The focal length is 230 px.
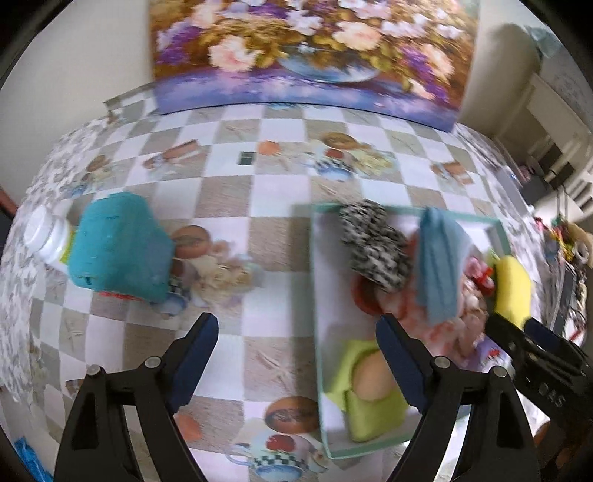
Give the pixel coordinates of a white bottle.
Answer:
[46,236]

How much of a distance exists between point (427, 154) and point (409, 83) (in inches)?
5.63

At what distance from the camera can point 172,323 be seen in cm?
19.1

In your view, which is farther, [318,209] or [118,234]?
[318,209]

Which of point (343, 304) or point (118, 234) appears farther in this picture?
point (343, 304)

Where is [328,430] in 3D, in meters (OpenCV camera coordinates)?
(0.030, 0.159, 0.159)

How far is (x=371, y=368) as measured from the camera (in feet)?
0.516

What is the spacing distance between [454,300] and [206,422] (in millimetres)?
237

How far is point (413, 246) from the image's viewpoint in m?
0.178

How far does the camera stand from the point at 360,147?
294 mm

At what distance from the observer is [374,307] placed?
200 mm

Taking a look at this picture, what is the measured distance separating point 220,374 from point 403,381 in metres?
0.161

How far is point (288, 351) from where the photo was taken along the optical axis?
0.623ft

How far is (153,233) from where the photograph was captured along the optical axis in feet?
0.538

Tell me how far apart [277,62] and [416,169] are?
27.9 cm

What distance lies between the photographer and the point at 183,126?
0.302 meters

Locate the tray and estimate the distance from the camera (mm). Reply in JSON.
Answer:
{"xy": [315, 282], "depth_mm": 213}

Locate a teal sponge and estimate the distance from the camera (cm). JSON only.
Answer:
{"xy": [118, 244], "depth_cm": 12.8}

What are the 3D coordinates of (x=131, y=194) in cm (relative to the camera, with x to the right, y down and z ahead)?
(-13.7, -5.0, 14.8)
